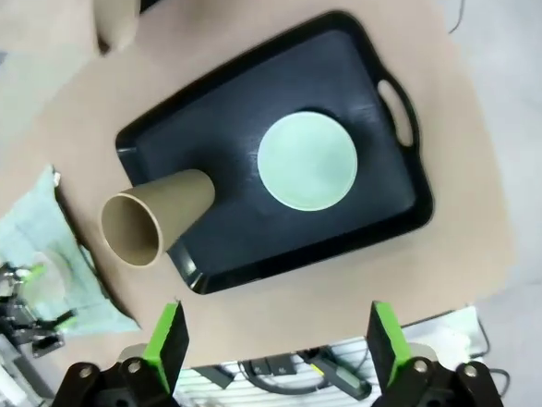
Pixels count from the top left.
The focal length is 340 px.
In camera coordinates, pixel (108, 360) has a depth of 70.4 centimeters.
Looking through the camera, the tall tan-brown tapered cup located at (159, 216) is about 32.4 centimeters away.
In the real scene, the black handled plastic tray located at (251, 105) and the round mint-green bowl located at (306, 161) are separated by 11.2 centimeters, point to point.
The camera is separated from the round mint-green bowl located at (306, 161) by 38.1 centimeters.
In camera coordinates, the black handled plastic tray located at (251, 105) has a depth of 42.6 centimeters.
With pixel (388, 68) set to zero depth, pixel (255, 147) sits at 7.1 centimeters.
From the lens, pixel (376, 115) is about 39.1 centimeters away.
The image puts the tan tabletop located at (57, 105) at a depth of 50.8 centimeters.
